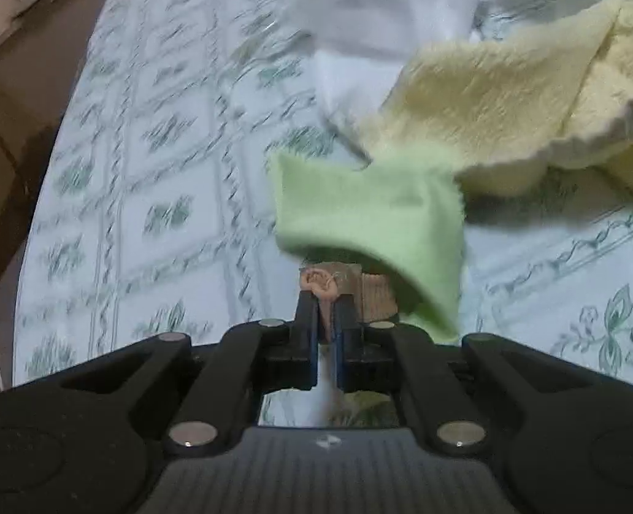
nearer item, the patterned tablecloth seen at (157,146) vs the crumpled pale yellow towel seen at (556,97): the crumpled pale yellow towel
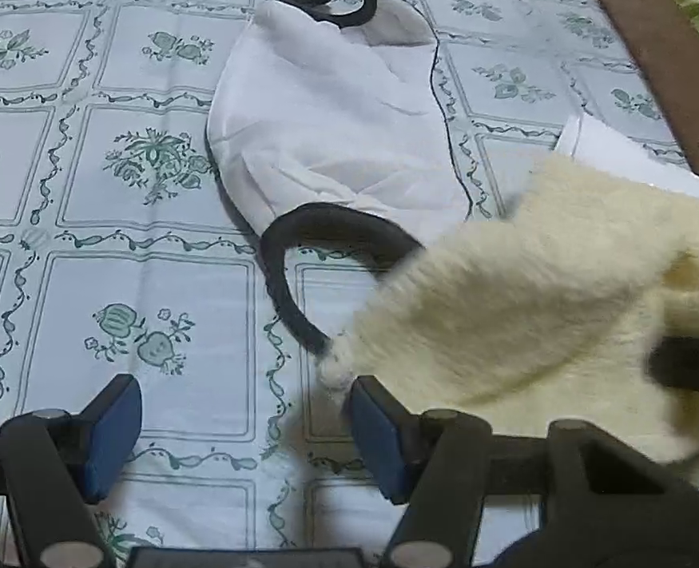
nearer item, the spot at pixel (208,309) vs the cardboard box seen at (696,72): the spot at pixel (208,309)
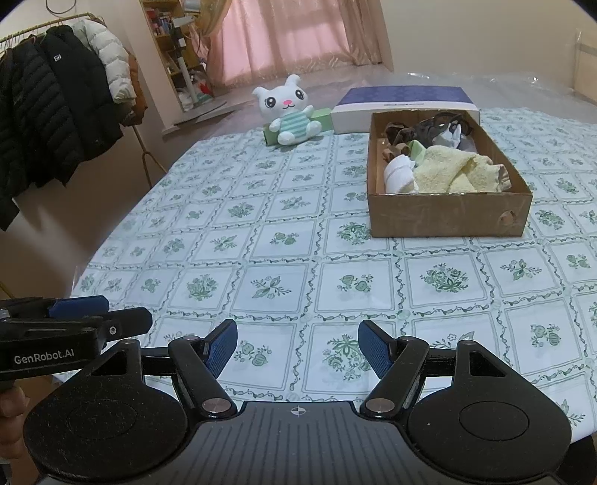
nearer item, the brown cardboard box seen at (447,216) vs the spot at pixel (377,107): the brown cardboard box seen at (447,216)
